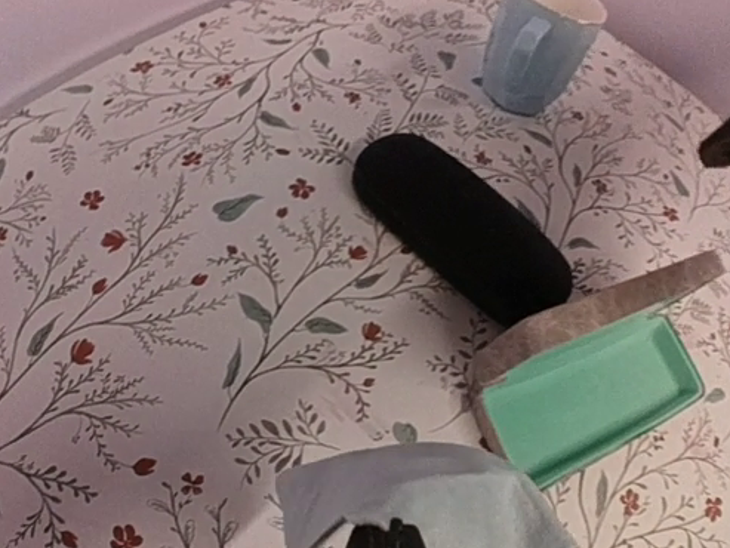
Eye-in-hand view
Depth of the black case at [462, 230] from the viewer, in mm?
287 mm.
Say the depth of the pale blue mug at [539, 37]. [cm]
31.1 cm.
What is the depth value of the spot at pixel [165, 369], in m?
0.253 m.
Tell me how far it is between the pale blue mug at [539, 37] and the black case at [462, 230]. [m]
0.156 m.
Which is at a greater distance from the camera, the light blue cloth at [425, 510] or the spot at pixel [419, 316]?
The spot at pixel [419, 316].
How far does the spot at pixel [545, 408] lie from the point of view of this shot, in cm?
27.3 cm.
